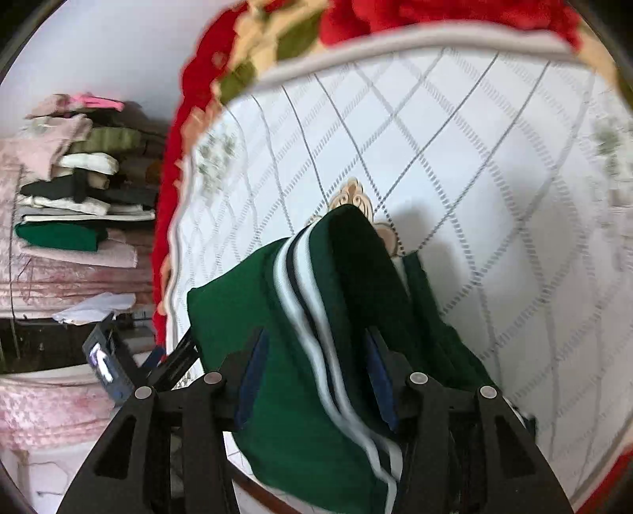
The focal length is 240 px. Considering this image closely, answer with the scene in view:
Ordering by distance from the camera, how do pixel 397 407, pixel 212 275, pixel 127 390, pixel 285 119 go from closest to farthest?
pixel 397 407, pixel 127 390, pixel 285 119, pixel 212 275

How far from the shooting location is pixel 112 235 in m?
1.146

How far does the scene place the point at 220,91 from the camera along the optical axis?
1.381 ft

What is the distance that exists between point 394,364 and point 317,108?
0.297m

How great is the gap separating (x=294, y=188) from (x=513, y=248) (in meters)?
0.250

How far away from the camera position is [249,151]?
342 millimetres

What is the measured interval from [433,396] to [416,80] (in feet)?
0.910

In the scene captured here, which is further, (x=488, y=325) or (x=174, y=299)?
(x=174, y=299)

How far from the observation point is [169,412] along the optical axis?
0.062 metres

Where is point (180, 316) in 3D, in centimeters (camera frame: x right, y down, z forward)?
(-31.7, 10.9, 49.2)

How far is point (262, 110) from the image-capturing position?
323 millimetres

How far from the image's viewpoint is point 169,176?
54.5cm

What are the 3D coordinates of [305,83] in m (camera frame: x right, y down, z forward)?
(-0.017, -0.263, 0.270)

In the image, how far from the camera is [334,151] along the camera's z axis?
252 millimetres

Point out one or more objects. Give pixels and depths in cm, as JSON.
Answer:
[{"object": "small gold ornament", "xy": [353, 194], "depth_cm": 24.3}]

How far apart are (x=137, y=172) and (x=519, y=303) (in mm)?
2154

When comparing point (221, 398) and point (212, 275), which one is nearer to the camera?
point (221, 398)

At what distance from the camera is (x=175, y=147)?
53.8 cm
